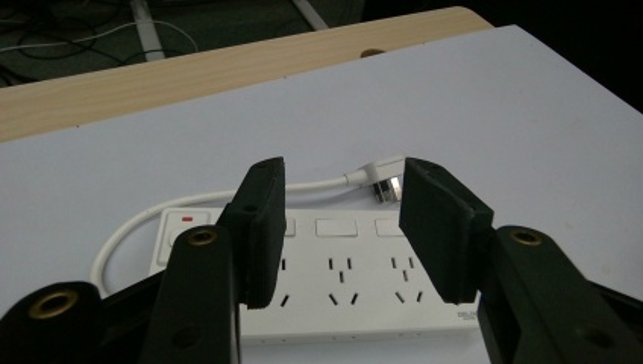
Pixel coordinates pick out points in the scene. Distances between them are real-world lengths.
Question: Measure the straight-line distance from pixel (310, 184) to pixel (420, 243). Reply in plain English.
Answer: ~16.6 centimetres

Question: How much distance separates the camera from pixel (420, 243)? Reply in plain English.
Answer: I'd say 9.7 centimetres.

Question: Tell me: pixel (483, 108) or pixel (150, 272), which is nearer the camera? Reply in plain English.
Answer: Pixel (150, 272) is closest.

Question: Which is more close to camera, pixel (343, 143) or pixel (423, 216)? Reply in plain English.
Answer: That would be pixel (423, 216).

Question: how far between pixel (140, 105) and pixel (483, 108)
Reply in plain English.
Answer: Best guess: 37.3 centimetres.

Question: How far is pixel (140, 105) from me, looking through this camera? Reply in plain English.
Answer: 33.9 centimetres or so.

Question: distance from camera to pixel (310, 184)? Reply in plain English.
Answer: Around 25.9 centimetres.

